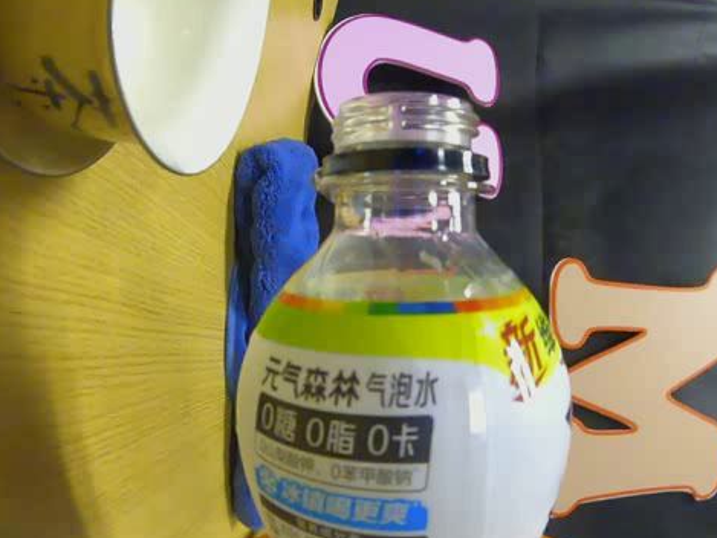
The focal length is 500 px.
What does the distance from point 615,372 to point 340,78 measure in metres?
0.621

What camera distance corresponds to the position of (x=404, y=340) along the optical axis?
0.220 feet

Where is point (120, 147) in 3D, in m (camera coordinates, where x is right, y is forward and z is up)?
(-0.125, 0.230, 0.073)

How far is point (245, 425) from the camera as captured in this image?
0.075 m

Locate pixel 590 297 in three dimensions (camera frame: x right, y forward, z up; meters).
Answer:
(0.327, 0.642, -0.042)

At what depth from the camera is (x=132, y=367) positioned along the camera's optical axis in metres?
0.259

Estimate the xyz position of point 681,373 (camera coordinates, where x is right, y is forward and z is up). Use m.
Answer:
(0.473, 0.601, -0.170)

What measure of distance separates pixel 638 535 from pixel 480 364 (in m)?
0.720

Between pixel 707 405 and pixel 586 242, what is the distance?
1.143ft

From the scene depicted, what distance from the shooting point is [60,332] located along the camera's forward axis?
7.46 inches

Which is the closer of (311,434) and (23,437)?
(311,434)

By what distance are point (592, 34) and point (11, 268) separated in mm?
1022

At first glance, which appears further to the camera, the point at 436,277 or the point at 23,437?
the point at 23,437

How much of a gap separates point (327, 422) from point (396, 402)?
0.033ft

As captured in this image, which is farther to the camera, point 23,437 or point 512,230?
point 512,230

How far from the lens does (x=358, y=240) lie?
82mm

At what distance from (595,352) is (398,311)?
646 mm

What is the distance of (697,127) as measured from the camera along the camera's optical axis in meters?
0.750

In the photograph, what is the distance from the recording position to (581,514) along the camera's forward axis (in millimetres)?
542

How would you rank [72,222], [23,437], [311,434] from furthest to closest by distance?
[72,222] → [23,437] → [311,434]

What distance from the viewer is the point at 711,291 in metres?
0.642

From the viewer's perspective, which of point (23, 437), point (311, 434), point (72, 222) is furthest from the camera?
point (72, 222)

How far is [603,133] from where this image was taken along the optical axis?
0.734 meters
